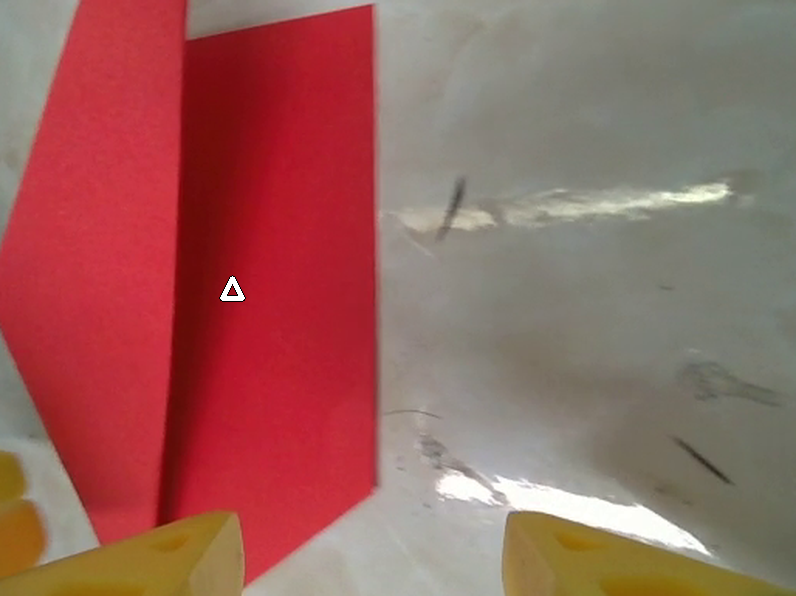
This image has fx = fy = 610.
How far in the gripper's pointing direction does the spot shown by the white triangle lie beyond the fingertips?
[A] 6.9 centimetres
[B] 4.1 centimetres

A

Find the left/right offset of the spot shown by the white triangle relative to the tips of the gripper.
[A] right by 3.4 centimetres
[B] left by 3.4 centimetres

B

